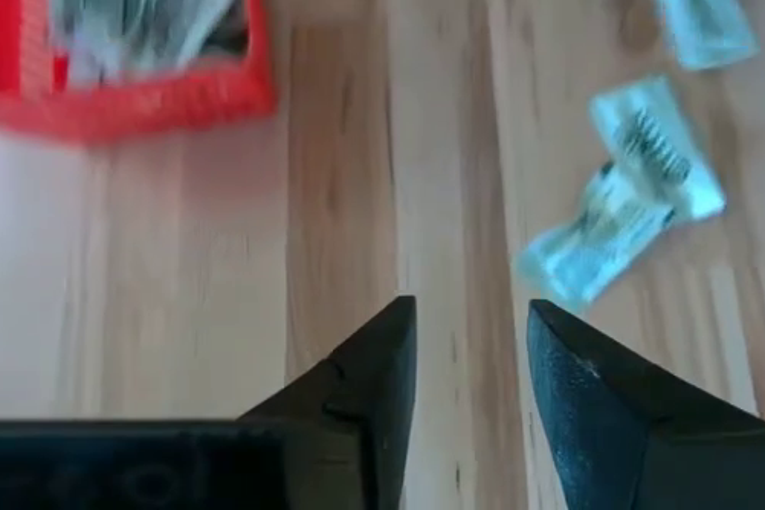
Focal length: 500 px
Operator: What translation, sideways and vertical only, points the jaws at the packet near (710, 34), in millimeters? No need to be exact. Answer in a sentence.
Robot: In the plane perpendicular to the gripper's axis, the tool must move to align with the packet near (710, 34) by 109 mm right and 67 mm up.
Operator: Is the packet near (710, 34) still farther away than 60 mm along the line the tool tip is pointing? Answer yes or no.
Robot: Yes
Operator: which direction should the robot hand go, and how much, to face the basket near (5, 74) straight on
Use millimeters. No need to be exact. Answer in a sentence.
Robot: In the plane perpendicular to the gripper's axis, the tool must move to align with the basket by 169 mm left and 51 mm up.
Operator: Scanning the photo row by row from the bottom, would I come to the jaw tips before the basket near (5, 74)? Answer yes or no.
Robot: Yes.
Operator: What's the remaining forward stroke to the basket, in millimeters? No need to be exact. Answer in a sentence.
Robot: Along the tool axis, the basket sits beyond the tool tip by 94 mm.
